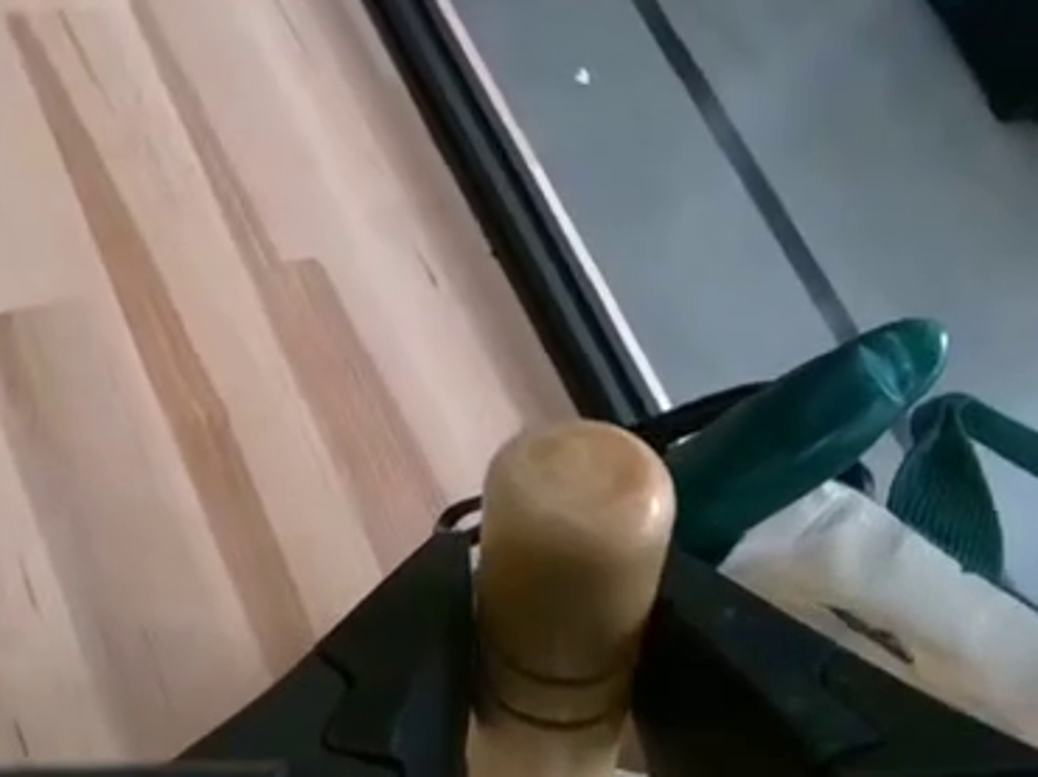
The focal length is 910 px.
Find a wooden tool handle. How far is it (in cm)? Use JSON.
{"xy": [576, 531], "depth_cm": 8.2}
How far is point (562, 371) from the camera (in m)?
0.34
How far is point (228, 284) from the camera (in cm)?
30.4
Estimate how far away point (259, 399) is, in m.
0.29
